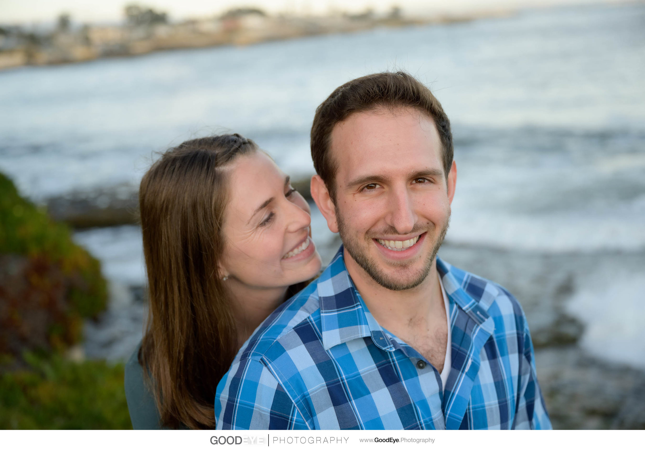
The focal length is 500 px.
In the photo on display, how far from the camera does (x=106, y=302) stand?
5.12 meters

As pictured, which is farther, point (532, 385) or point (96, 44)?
point (96, 44)

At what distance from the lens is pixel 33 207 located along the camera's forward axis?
18.1 ft

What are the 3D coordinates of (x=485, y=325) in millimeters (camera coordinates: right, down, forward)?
(588, 361, 1809)

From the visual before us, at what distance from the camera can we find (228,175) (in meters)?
2.13

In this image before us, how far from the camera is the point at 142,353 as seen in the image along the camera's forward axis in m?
2.25

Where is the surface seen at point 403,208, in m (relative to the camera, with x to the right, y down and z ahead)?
(0.26, -0.05, 1.63)

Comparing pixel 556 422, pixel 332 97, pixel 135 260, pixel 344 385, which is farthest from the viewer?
pixel 135 260

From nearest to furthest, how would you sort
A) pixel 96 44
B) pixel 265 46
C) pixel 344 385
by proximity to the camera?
pixel 344 385 → pixel 96 44 → pixel 265 46

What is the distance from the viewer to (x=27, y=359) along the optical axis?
363 centimetres

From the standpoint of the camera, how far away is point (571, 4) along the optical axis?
19406 mm

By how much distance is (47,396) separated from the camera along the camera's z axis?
3.25 m

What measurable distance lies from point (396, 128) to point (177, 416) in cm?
141

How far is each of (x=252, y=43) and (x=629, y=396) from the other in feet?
65.8

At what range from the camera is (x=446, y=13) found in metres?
13.4

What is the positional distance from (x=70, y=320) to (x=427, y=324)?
3.55 meters

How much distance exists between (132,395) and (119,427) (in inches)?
45.6

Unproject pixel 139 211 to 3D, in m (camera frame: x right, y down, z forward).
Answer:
(-0.83, -0.06, 2.28)

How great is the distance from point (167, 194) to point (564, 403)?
3.48 meters

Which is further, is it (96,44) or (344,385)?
(96,44)

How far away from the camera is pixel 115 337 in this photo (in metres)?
5.13

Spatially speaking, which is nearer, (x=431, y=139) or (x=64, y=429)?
(x=431, y=139)

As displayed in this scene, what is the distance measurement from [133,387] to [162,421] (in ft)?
0.67
